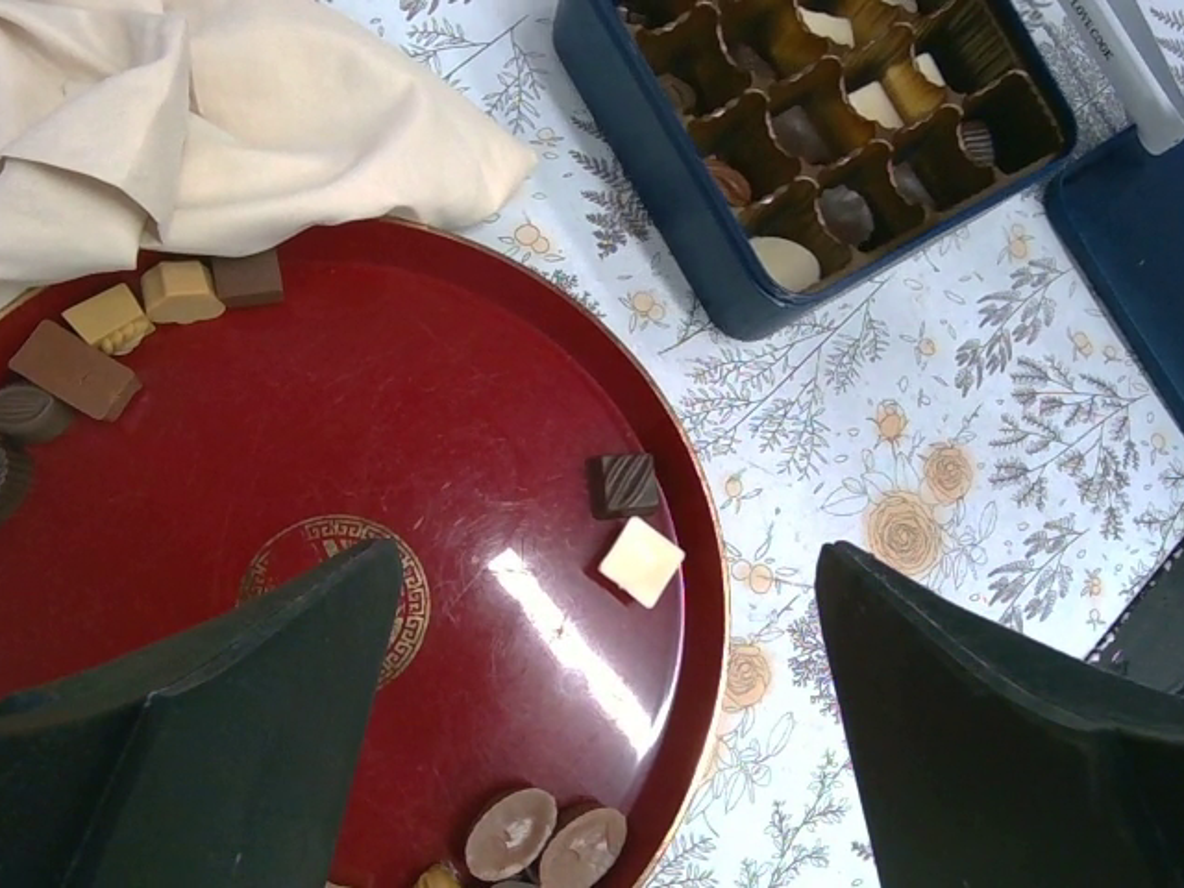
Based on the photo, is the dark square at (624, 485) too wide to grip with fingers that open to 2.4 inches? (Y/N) N.
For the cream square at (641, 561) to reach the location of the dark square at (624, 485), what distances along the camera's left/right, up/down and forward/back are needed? 0.3 inches to the left; 1.2 inches up; 0.2 inches forward.
